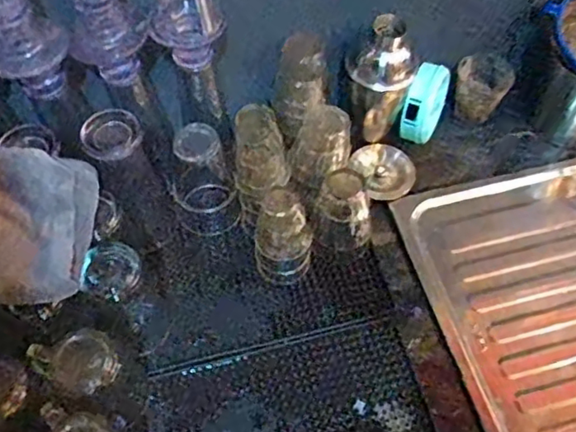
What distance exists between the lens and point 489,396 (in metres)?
0.64

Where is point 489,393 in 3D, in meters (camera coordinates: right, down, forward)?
(0.216, 0.190, 0.641)

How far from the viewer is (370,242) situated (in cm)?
72.7

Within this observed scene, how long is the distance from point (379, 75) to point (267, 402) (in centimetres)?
38.8

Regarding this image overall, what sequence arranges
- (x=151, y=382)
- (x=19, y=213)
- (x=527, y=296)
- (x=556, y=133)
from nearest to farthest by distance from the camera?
1. (x=19, y=213)
2. (x=151, y=382)
3. (x=527, y=296)
4. (x=556, y=133)

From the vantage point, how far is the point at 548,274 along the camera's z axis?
2.354ft

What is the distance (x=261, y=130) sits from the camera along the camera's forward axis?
2.235 ft

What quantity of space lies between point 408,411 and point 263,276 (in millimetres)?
221

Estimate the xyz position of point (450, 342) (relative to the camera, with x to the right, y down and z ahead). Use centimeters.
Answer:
(18.1, 14.2, 67.1)

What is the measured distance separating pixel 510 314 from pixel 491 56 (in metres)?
0.34

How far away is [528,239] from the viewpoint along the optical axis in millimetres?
747

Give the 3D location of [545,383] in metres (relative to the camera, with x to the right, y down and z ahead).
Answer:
(0.277, 0.181, 0.646)

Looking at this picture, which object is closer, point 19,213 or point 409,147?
point 19,213

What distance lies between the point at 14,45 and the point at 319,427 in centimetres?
48.4

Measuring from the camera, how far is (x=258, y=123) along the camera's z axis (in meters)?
0.69

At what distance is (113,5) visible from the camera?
0.57 m

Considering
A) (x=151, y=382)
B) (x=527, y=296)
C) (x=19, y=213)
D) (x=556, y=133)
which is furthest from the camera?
(x=556, y=133)

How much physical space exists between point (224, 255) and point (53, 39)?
12.01 inches

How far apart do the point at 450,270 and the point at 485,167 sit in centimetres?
19.7

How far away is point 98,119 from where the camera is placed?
0.61m

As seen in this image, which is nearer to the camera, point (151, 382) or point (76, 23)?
point (76, 23)

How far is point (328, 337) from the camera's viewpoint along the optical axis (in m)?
0.67
